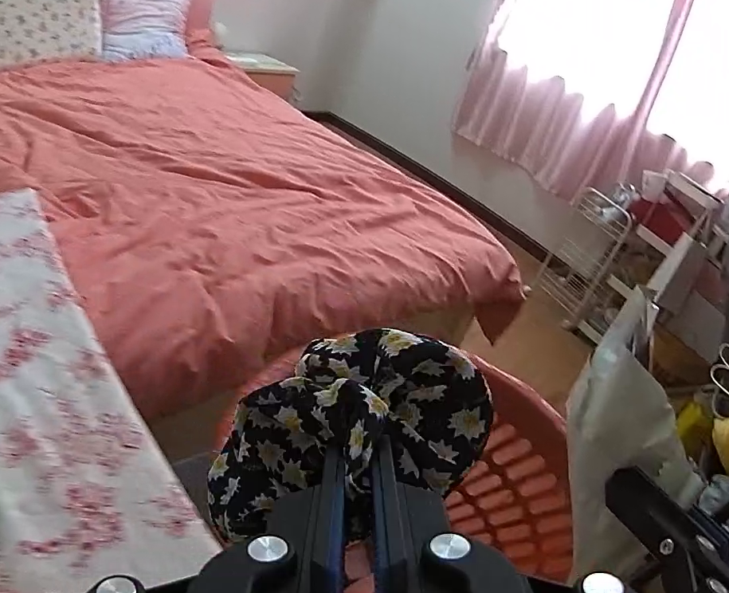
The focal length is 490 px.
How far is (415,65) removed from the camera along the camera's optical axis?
2730 millimetres

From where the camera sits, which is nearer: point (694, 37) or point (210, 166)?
point (210, 166)

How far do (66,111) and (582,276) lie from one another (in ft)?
7.391

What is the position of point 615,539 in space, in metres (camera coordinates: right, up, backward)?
(0.095, -0.090, -0.151)

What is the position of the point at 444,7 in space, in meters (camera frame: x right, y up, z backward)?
(0.468, 1.697, -2.497)

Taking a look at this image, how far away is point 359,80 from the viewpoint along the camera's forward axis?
3.021 metres

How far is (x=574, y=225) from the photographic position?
2.233 metres

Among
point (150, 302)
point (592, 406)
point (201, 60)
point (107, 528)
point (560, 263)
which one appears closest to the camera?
point (592, 406)

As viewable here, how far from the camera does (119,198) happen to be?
91.4cm

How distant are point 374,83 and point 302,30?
57.3cm

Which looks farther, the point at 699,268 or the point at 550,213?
the point at 550,213

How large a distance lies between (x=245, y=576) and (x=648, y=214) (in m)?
1.986

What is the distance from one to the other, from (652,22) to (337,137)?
1.583 meters

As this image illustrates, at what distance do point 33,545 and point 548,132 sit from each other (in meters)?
2.509

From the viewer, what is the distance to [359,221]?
1.072 m

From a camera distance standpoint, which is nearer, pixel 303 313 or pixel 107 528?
pixel 107 528

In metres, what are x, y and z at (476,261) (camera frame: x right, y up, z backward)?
(0.268, 0.085, -1.166)

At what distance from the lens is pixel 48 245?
1.126 feet

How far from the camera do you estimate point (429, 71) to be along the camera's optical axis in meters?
2.676

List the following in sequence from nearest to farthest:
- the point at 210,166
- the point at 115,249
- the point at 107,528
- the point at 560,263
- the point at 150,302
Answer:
1. the point at 107,528
2. the point at 150,302
3. the point at 115,249
4. the point at 210,166
5. the point at 560,263

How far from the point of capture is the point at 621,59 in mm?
1887

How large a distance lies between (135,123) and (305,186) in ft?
1.933

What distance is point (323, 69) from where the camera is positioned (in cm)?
300.8
